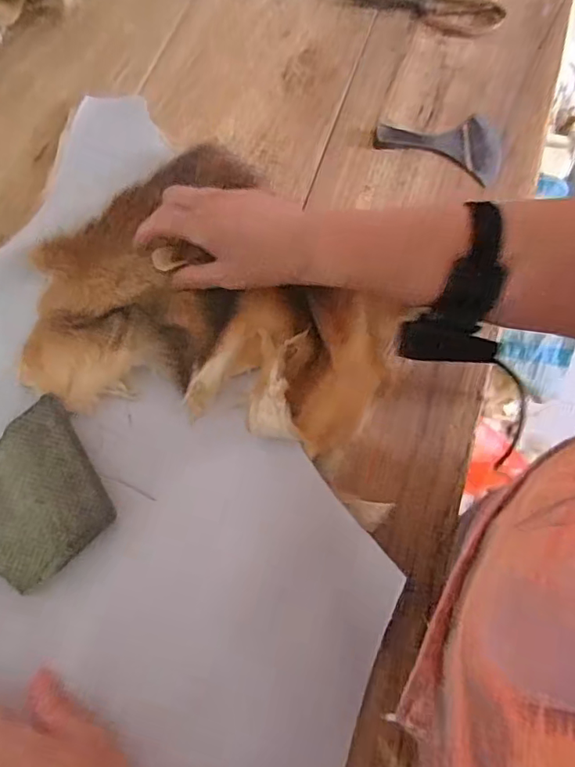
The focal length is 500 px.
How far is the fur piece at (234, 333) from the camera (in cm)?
43.7
